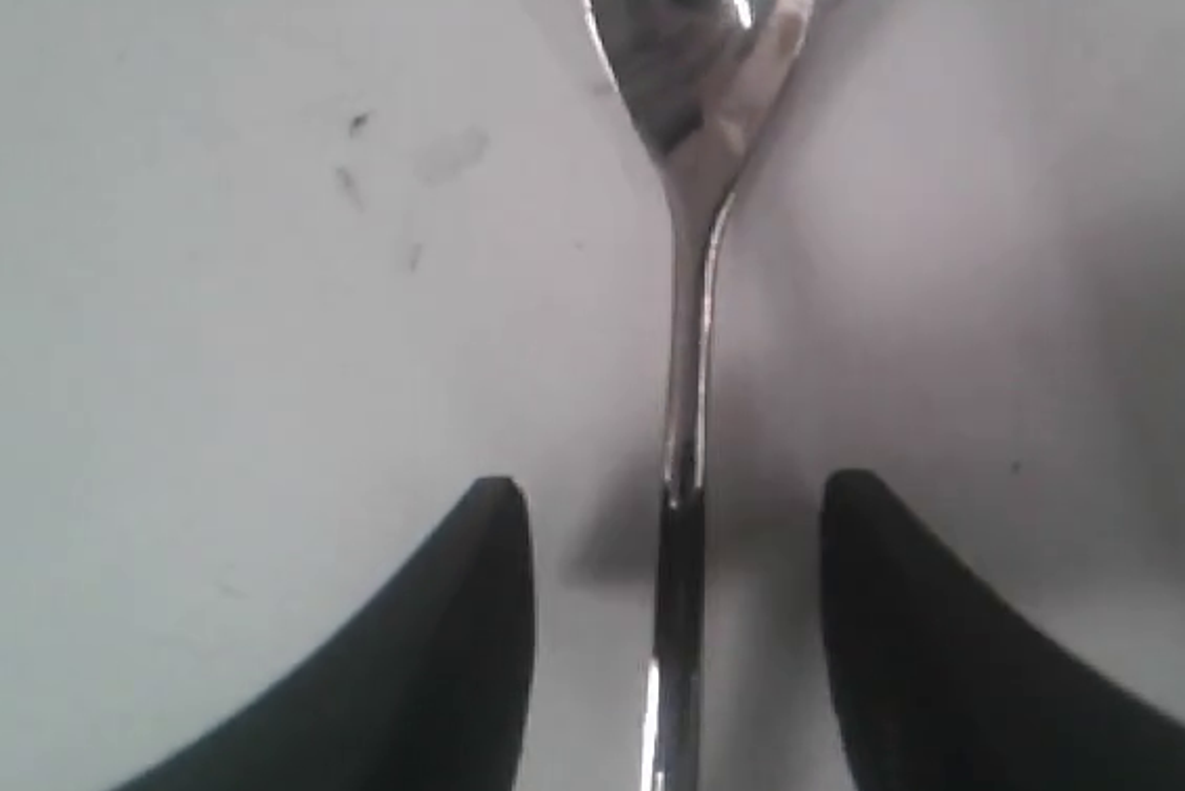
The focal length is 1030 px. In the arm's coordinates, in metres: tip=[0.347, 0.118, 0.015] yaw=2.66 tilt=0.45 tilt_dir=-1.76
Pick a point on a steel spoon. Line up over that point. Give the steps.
Steel spoon: pixel (697, 66)
Where the gripper would land: (696, 596)
Error right in the picture ≈ 0.001 m
Error up in the picture ≈ 0.068 m
Picture right, in the arm's axes = (cos(yaw), sin(yaw)) = (cos(2.66), sin(2.66)) = (-0.886, 0.463)
Picture up, in the arm's axes = (-sin(yaw), cos(yaw)) = (-0.463, -0.886)
Move = error right × picture right + error up × picture up = 0.001 × (-0.886, 0.463) + 0.068 × (-0.463, -0.886) = (-0.032, -0.060) m
Goal = tip + move = (0.347, 0.118) + (-0.032, -0.060) = (0.315, 0.058) m
Distance to move = √((-0.032)² + (-0.060)²) = 0.068 m
Lined up already (within 0.02 m)? 0.068 ≥ 0.02, so no
